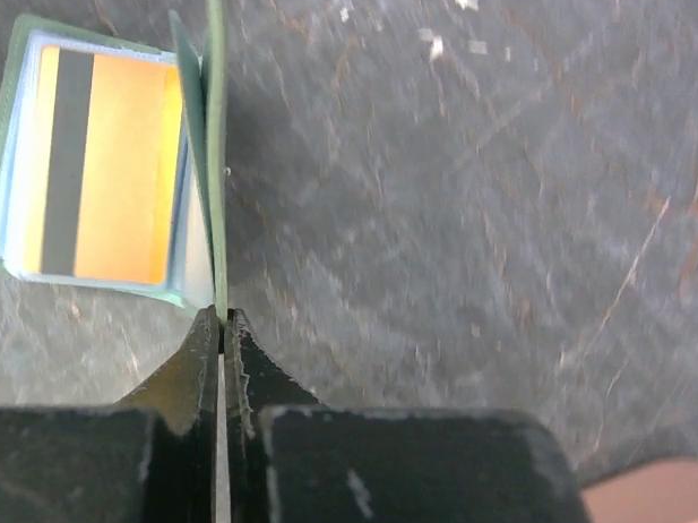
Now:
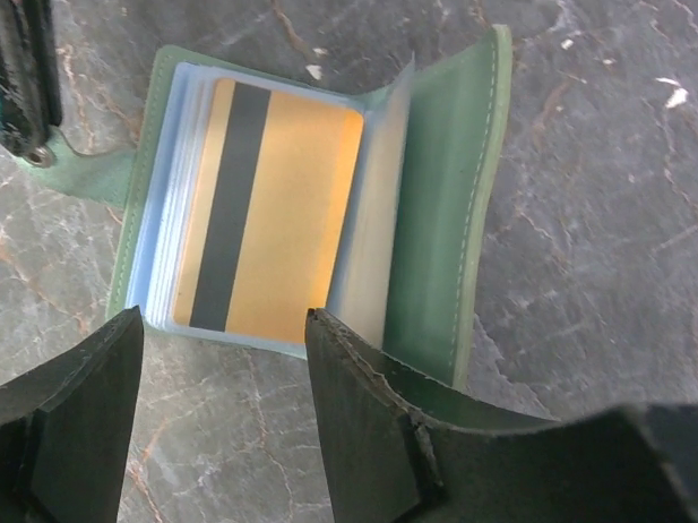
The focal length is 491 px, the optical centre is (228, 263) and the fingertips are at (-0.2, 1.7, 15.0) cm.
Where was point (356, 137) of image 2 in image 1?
[178, 90]
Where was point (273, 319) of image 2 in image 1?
[119, 264]
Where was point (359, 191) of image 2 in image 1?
[185, 144]
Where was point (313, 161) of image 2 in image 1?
[141, 114]
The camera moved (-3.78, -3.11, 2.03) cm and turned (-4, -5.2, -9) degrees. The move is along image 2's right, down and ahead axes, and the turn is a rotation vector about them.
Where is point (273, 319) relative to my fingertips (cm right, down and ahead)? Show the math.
Same point in image 1: (119, 264)
Lens distortion: small
Corrected for the turn = (119, 264) rotated by (4, 5.2, 9) degrees = (168, 217)
Parallax in x = 168 − 273 = -105 px
Pixels from centre = 168 − 228 = -60 px
Depth = (focal length × move right − pixels from centre × move ahead) ÷ parallax = (491 × (-3.78) − (-60) × 2.03) ÷ (-105) = (-1855.98 − (-121.8)) ÷ (-105) = -1734.18 ÷ (-105) = 16.5 cm
Right of the camera = (x − centre x) × depth ÷ focal length = (273 − 228) × 16.5 ÷ 491 = 1.5 cm
Down from the camera = (y − centre y) × depth ÷ focal length = (319 − 263) × 16.5 ÷ 491 = 1.9 cm
Offset = (right, down, depth) − fingertips = (1.5, 1.9, 16.5) − (-0.2, 1.7, 15.0) = (1.7, 0.2, 1.5) cm
Would the fingertips close on that exact spot? maybe
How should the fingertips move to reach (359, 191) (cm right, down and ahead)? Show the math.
Same point in image 1: (185, 144)
Lens distortion: small
Corrected for the turn = (185, 144) rotated by (4, 5.2, 9) degrees = (251, 106)
Parallax in x = 251 − 359 = -108 px
Pixels from centre = 251 − 228 = 23 px
Depth = (focal length × move right − pixels from centre × move ahead) ÷ parallax = (491 × (-3.78) − 23 × 2.03) ÷ (-108) = (-1855.98 − 46.69) ÷ (-108) = -1902.67 ÷ (-108) = 17.6 cm
Right of the camera = (x − centre x) × depth ÷ focal length = (359 − 228) × 17.6 ÷ 491 = 4.7 cm
Down from the camera = (y − centre y) × depth ÷ focal length = (191 − 263) × 17.6 ÷ 491 = -2.6 cm
Offset = (right, down, depth) − fingertips = (4.7, -2.6, 17.6) − (-0.2, 1.7, 15.0) = (4.9, -4.3, 2.6) cm
Would the fingertips close on that exact spot? no
